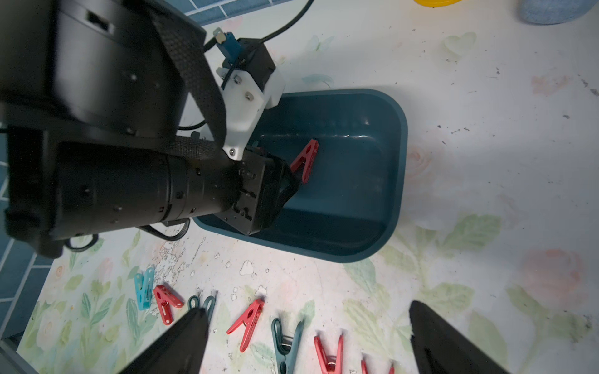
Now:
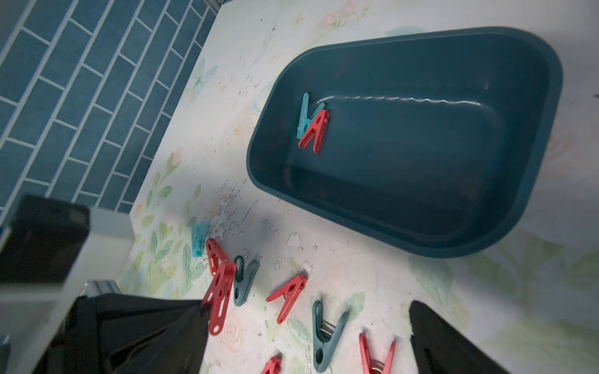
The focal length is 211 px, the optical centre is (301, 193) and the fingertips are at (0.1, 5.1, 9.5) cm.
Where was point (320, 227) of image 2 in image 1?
[269, 251]
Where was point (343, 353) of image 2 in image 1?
[303, 359]
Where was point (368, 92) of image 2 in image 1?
[291, 130]
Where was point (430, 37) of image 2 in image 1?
[327, 94]
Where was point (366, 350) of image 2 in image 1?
[321, 350]
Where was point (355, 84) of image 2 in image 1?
[280, 124]
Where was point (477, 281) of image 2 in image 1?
[391, 268]
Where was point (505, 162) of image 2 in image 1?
[393, 177]
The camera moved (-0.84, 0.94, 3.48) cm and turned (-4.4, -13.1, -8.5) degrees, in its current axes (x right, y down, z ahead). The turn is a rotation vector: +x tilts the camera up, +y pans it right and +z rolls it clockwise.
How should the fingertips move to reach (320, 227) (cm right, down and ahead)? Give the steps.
Match in image 1: (269, 251)
Lens distortion: small
Without the rotation = (269, 251) rotated by (4.4, 13.1, 8.5) degrees = (311, 232)
Shift in x = 311 - 320 = -9 px, too small to triangulate
Estimated depth ≈ 25.2 cm
Right of the camera ≈ 2.2 cm
Down from the camera ≈ 3.9 cm
Offset = (right, down, depth) - fingertips = (2.2, 3.9, 25.2) - (0.1, 5.1, 9.5) = (2.1, -1.2, 15.7) cm
Would closing now pinch that exact spot? no
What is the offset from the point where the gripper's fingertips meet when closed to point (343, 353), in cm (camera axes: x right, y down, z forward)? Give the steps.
Match in image 1: (303, 359)
Lens distortion: small, but non-square pixels can throw off triangulation
Estimated depth ≈ 20.4 cm
Right of the camera ≈ 4.0 cm
Down from the camera ≈ 14.5 cm
Offset = (right, down, depth) - fingertips = (4.0, 14.5, 20.4) - (0.1, 5.1, 9.5) = (3.9, 9.4, 10.9) cm
Would closing now pinch that exact spot? no
